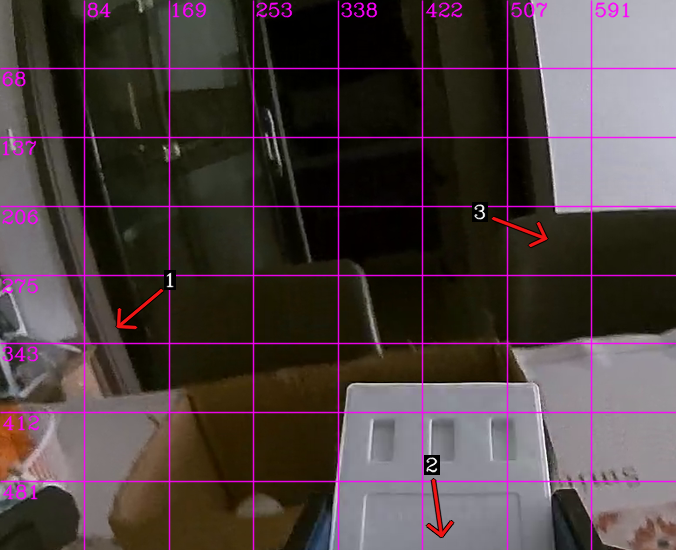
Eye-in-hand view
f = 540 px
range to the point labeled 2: 9.7 centimetres
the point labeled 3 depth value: 78.5 centimetres
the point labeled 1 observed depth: 185.0 centimetres
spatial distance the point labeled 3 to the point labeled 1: 156.3 centimetres
